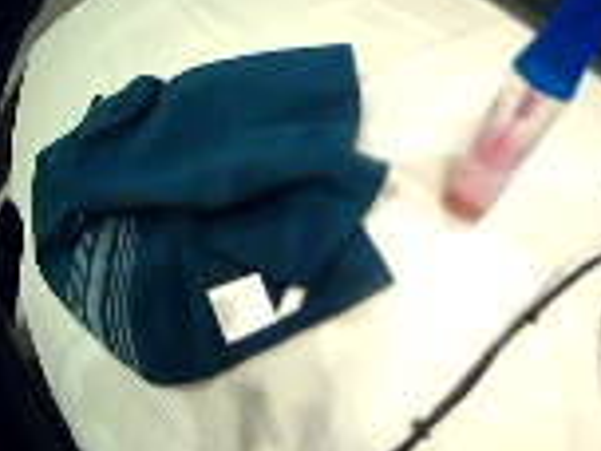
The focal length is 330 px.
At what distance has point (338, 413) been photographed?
0.20m

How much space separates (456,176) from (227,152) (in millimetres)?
193

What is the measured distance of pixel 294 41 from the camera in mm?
386

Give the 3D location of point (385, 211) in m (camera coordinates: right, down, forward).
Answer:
(0.072, -0.012, 0.271)

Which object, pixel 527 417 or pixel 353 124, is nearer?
pixel 527 417

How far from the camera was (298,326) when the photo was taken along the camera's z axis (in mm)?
227

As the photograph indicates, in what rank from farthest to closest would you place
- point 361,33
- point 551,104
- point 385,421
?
point 361,33 > point 385,421 > point 551,104

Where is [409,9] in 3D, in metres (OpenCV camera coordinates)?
(0.146, -0.359, 0.445)

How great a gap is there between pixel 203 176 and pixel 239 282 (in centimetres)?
8.6

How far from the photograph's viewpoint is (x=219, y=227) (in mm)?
260

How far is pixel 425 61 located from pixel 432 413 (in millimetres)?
400

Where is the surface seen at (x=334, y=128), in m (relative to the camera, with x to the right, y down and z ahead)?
(0.028, -0.088, 0.297)

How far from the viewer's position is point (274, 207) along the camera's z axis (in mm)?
265

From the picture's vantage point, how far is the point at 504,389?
0.20 m

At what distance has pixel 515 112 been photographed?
0.16m

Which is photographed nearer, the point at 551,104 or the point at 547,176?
the point at 551,104

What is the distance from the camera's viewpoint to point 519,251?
243 millimetres

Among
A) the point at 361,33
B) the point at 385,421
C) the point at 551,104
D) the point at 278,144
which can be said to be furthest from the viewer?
the point at 361,33

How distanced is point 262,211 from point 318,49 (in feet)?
0.57

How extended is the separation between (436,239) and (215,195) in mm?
183

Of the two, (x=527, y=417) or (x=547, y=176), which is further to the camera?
(x=547, y=176)

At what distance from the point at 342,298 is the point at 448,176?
6.20 inches

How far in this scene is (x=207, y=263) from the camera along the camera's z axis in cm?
24.9
